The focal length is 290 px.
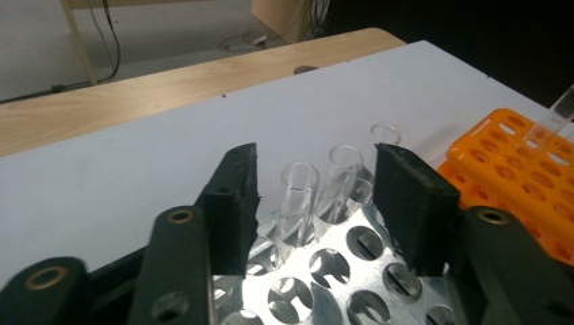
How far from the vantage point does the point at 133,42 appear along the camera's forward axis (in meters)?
1.640

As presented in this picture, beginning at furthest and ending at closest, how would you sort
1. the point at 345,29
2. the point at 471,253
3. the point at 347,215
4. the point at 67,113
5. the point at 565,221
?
the point at 345,29 → the point at 67,113 → the point at 565,221 → the point at 347,215 → the point at 471,253

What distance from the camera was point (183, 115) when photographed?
0.293 metres

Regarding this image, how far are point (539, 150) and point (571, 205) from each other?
0.060m

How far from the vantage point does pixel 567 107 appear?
8.08 inches

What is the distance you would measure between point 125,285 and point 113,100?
32.0 cm

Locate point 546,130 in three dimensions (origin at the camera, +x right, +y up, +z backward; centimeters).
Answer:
(19.6, 2.4, -22.0)

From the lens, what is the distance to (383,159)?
10.3cm

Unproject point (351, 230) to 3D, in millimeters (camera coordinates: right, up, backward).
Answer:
(32, -34, -145)

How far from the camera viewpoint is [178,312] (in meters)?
0.047

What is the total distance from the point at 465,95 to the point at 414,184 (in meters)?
0.399

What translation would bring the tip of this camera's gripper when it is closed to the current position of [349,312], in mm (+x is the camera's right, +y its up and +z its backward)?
(16, -59, -8)

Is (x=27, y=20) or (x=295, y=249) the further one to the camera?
(x=27, y=20)

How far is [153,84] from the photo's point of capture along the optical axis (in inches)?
13.96

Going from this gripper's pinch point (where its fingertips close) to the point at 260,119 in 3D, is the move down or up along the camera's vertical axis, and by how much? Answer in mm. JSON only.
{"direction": "up", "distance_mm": 46}

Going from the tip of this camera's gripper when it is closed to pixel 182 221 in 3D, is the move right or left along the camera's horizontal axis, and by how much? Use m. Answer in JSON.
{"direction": "left", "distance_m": 0.034}

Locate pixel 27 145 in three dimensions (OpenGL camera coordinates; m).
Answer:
(-0.235, 0.015, -0.264)

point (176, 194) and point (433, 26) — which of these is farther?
point (433, 26)

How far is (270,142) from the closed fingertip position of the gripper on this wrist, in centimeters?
17.8

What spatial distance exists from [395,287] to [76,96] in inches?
14.23

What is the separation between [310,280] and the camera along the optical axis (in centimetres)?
12.5

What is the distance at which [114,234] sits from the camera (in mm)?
202

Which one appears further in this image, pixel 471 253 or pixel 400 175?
pixel 400 175

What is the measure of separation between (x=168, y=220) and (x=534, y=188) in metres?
0.272

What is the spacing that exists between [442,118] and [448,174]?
0.128 meters

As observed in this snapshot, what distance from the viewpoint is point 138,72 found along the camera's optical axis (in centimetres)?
145.4

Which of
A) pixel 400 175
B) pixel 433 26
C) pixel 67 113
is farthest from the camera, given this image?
pixel 433 26
